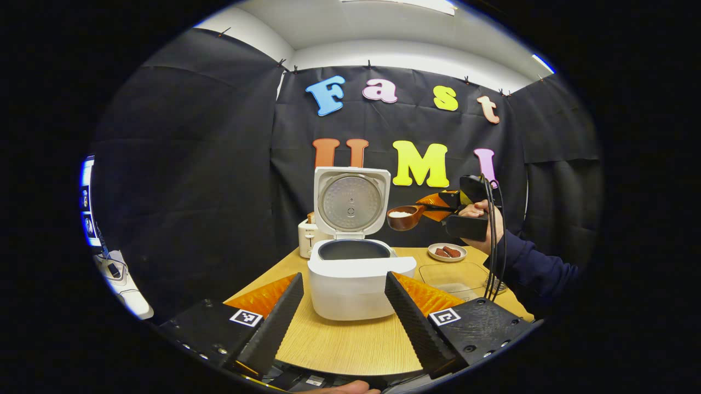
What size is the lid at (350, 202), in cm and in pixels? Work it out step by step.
Actual span ≈ 21.7 cm
Edges: (314, 202), (387, 202)
Span in the image = 387 − 314 = 73 px
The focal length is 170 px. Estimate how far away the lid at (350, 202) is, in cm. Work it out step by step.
Distance from the camera = focal length × actual span ÷ span in the image = 170 × 21.7 ÷ 73 = 50.5 cm
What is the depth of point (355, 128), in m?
0.929
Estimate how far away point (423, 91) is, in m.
0.860
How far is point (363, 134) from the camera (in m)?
0.931
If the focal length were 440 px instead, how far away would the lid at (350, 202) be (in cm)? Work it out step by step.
Distance from the camera = focal length × actual span ÷ span in the image = 440 × 21.7 ÷ 73 = 130.8 cm
